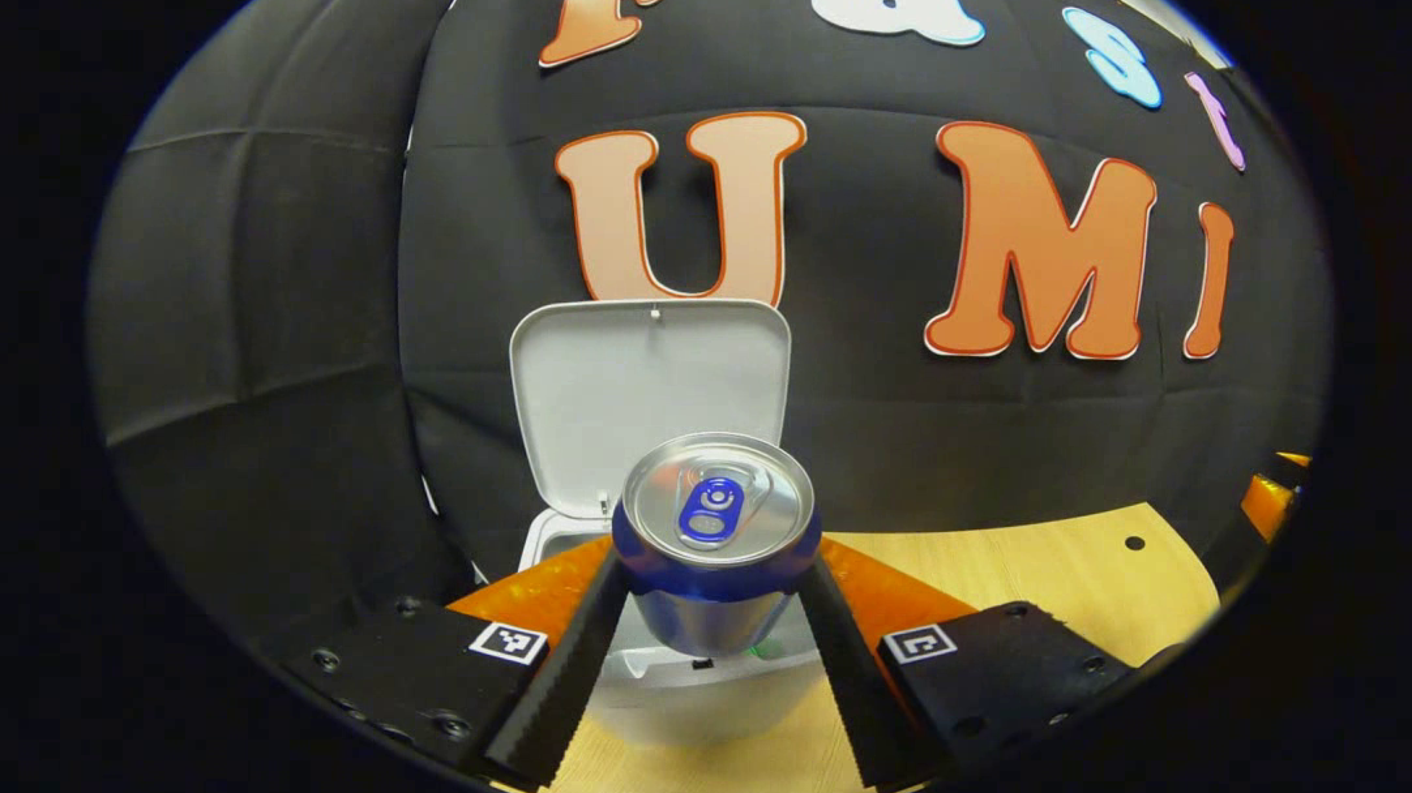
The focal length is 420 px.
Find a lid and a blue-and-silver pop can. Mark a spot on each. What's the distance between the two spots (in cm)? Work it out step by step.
Lid: at (640, 373), depth: about 33.3 cm
Blue-and-silver pop can: at (715, 513), depth: about 9.9 cm
Offset across the image: about 5.8 cm
Depth offset = 33.3 - 9.9 = 23.4 cm
Distance = sqrt(offset across the image^2 + depth offset^2) = sqrt(5.8^2 + 23.4^2) = 24.1 cm
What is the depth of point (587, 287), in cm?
63.8
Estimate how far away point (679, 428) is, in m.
0.352
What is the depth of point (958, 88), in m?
0.410
